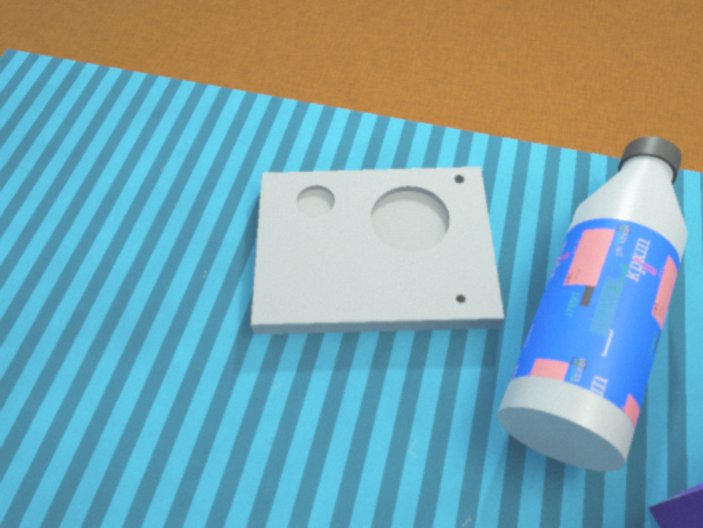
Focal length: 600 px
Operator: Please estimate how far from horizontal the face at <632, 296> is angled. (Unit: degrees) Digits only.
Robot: 12
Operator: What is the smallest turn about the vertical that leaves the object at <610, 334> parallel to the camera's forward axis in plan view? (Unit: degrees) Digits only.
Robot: 29
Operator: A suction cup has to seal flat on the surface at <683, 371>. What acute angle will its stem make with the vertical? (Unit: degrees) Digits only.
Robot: 0
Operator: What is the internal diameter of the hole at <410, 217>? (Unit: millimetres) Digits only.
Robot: 45
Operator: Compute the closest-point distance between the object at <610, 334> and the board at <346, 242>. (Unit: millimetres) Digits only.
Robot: 15
